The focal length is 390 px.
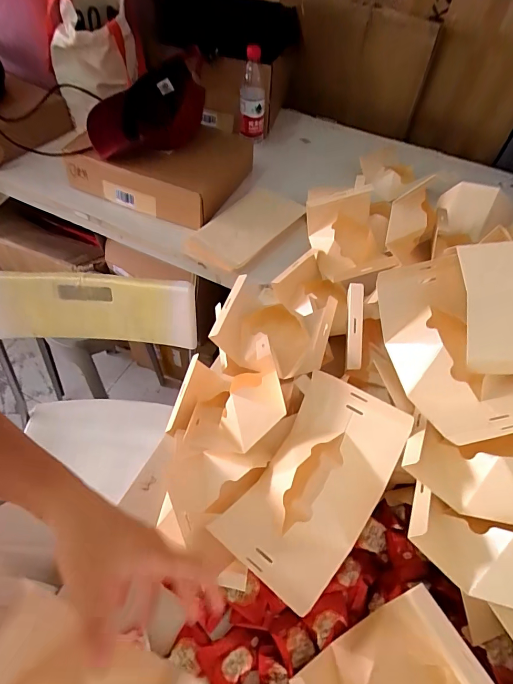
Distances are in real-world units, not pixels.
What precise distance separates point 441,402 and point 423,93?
3.839 ft

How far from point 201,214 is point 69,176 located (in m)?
0.313

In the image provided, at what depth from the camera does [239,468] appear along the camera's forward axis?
0.456 metres

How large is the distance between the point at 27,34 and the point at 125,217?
51.0cm

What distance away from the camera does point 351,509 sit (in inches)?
16.36

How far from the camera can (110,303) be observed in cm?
72.9

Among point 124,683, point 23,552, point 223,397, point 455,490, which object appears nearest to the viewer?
point 124,683

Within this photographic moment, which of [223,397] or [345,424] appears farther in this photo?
[223,397]

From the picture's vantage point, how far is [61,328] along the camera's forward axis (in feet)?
2.459

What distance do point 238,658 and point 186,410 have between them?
291mm

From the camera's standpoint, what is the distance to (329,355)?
1.958ft

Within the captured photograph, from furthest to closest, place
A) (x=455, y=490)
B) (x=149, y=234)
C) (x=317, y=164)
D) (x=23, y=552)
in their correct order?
(x=317, y=164) → (x=149, y=234) → (x=23, y=552) → (x=455, y=490)

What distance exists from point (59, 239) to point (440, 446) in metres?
1.275

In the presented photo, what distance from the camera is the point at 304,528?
0.412m

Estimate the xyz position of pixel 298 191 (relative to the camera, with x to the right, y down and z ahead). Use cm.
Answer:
(12.0, -43.3, 110.7)

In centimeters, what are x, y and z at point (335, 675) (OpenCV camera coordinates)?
(7.8, 33.0, 38.2)

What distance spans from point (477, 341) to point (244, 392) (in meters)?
0.277

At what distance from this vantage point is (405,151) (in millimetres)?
1017

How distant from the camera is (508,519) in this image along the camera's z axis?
366mm

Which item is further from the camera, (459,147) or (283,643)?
(459,147)

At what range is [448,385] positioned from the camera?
0.423 metres

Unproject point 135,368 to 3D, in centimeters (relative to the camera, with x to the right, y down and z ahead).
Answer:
(-44.6, 9.8, 141.8)
